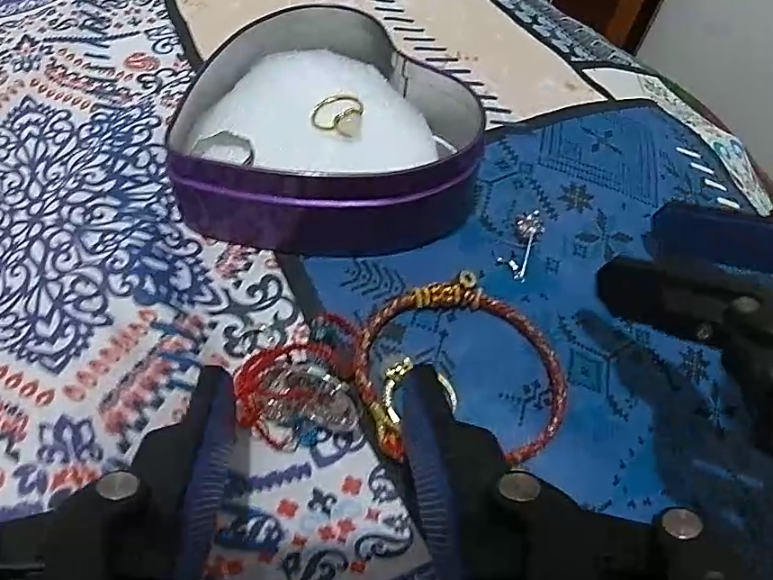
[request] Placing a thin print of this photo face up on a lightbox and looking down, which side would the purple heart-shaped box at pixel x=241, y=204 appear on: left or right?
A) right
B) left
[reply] B
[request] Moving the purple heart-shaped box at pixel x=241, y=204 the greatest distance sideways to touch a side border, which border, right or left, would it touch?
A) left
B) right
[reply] B
